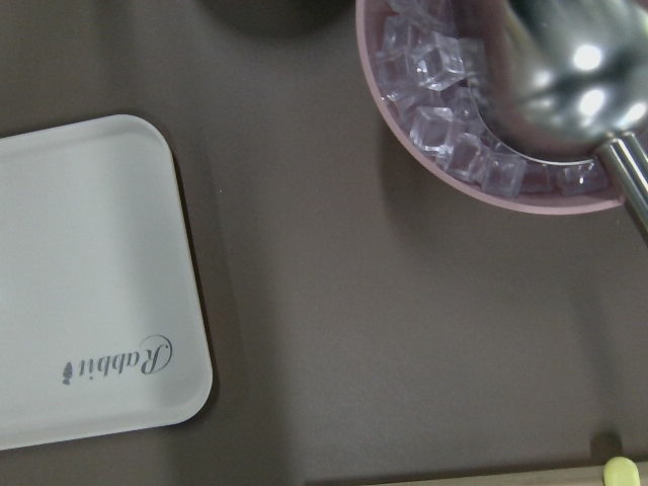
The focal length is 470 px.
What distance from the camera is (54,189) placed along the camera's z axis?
0.342m

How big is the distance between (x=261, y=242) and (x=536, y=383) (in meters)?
0.215

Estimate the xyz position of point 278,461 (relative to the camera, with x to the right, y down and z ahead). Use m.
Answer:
(-0.034, 0.160, 0.341)

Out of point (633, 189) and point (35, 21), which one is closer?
point (633, 189)

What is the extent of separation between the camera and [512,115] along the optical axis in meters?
0.240

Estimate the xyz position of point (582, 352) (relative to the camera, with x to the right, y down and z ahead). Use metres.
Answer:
(0.177, 0.077, 0.321)

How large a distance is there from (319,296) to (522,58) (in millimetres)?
193

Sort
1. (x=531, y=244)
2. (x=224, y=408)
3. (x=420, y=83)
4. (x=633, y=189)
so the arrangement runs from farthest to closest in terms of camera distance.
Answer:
(x=224, y=408) → (x=531, y=244) → (x=420, y=83) → (x=633, y=189)

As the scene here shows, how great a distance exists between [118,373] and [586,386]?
33.4cm

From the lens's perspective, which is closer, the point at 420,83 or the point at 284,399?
the point at 420,83

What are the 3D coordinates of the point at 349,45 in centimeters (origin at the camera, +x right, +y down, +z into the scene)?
(1.7, -13.5, 32.1)

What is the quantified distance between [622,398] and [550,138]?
205 mm

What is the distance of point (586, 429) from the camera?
0.324 meters

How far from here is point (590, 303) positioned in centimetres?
31.9

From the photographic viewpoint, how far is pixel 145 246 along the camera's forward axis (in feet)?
1.112

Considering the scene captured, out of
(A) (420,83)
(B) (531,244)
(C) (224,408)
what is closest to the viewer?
(A) (420,83)

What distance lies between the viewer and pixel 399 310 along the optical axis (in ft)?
1.079

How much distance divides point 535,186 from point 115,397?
1.051ft

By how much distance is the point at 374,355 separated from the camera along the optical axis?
33.2 cm

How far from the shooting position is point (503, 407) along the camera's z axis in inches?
12.88

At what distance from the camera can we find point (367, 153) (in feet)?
1.065

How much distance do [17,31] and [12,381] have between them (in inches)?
10.17

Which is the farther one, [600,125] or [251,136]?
[251,136]
